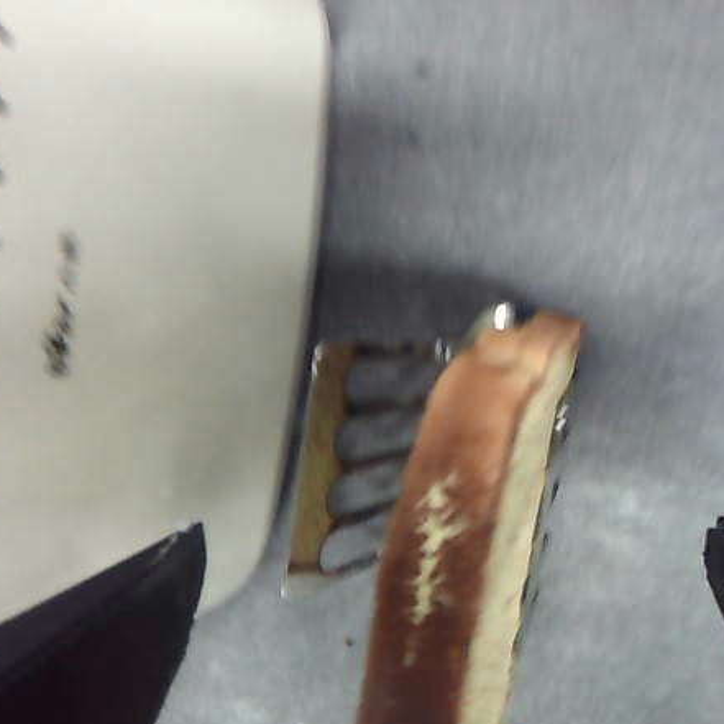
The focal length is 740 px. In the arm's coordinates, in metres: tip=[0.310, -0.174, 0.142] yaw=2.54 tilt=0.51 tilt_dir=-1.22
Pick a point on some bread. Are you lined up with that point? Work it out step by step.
Bread: pixel (457, 550)
Going straight down, the gripper lands at: (460, 545)
Offset right in the picture ≈ 0.002 m
Offset up in the picture ≈ 0.000 m
Picture right, in the arm's axes = (cos(yaw), sin(yaw)) = (cos(2.54), sin(2.54)) = (-0.824, 0.566)
Picture up, in the arm's axes = (-sin(yaw), cos(yaw)) = (-0.566, -0.824)
Move = offset right × picture right + offset up × picture up = 0.002 × (-0.824, 0.566) + 0.000 × (-0.566, -0.824) = (-0.002, 0.001) m
New position = tip + move = (0.310, -0.174) + (-0.002, 0.001) = (0.308, -0.173) m
Length of the move = √((-0.002)² + 0.001²) = 0.002 m
Lined up (within 0.02 m)? 0.002 < 0.02, so yes
